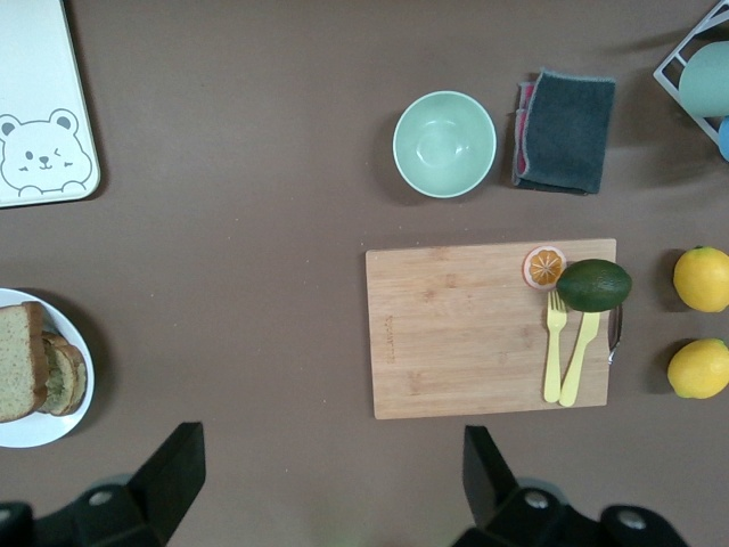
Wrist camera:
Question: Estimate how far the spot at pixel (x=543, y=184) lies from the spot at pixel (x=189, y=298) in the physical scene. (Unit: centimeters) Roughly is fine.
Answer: 49 cm

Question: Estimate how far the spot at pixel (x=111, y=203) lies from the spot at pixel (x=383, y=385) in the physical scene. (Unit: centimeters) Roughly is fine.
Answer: 44 cm

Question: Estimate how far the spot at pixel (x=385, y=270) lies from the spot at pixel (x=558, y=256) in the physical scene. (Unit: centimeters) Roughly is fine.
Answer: 23 cm

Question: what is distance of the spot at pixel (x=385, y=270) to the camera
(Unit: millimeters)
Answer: 579 mm

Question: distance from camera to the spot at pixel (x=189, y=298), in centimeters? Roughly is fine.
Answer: 60 cm

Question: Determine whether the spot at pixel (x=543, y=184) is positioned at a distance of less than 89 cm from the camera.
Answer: yes

